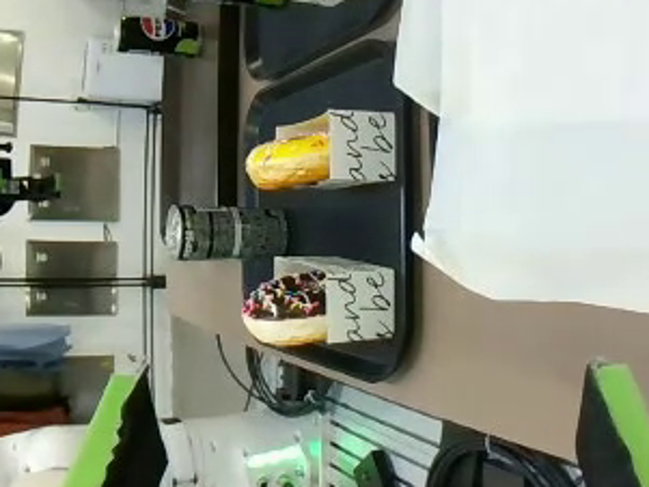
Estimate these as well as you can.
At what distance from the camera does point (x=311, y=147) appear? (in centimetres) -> approx. 57.3 cm
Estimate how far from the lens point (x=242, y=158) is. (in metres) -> approx. 0.814 m
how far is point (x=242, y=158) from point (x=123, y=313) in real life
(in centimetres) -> approx. 303.2 cm
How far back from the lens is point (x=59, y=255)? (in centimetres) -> approx. 357.0 cm
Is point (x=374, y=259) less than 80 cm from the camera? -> yes
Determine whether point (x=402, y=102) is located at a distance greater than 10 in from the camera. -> yes
